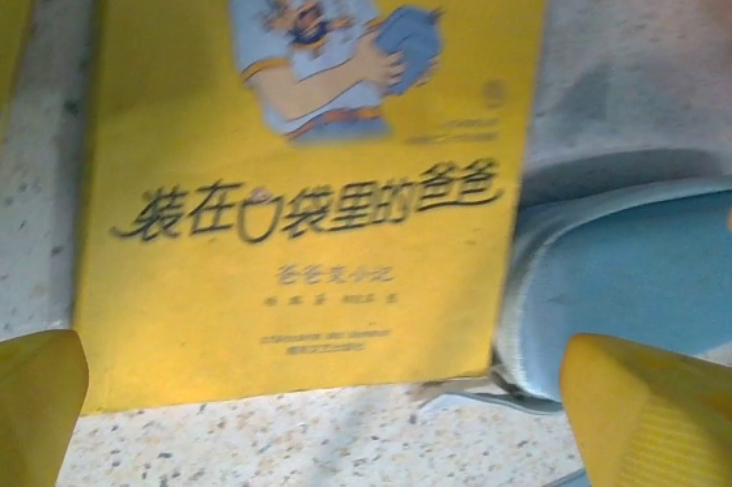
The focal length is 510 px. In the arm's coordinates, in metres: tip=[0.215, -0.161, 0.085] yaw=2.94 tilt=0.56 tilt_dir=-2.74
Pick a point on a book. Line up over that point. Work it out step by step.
Book: pixel (320, 29)
Going straight down, the gripper lands at: (222, 259)
Gap right in the image ≈ 0.031 m
Gap up in the image ≈ 0.066 m
Image right, in the arm's axes = (cos(yaw), sin(yaw)) = (cos(2.94), sin(2.94)) = (-0.980, 0.200)
Image up, in the arm's axes = (-sin(yaw), cos(yaw)) = (-0.200, -0.980)
Move = gap right × image right + gap up × image up = 0.031 × (-0.980, 0.200) + 0.066 × (-0.200, -0.980) = (-0.044, -0.058) m
Goal = tip + move = (0.215, -0.161) + (-0.044, -0.058) = (0.171, -0.219) m
Distance to move = √((-0.044)² + (-0.058)²) = 0.073 m
Lined up before moving (within 0.02 m)? 0.073 ≥ 0.02, so no
